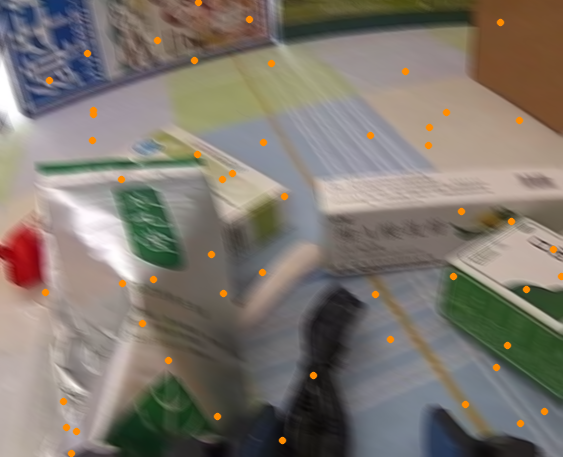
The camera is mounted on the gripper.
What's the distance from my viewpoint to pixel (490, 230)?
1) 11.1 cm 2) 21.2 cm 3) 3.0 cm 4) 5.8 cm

2

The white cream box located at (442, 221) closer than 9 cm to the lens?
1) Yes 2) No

2

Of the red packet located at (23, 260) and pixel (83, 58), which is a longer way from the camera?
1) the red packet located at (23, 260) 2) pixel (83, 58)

2

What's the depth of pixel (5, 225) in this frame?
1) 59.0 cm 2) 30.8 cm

2

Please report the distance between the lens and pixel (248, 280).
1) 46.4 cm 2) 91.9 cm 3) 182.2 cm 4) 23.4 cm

4

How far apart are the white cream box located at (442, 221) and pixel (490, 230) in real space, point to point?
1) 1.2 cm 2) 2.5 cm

2

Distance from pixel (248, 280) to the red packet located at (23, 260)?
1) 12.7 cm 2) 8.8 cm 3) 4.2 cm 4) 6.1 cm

1

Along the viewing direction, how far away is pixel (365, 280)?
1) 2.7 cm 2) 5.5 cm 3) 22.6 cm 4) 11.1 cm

3

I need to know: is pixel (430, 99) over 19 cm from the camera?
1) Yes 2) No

1

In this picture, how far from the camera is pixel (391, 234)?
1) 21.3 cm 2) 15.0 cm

1

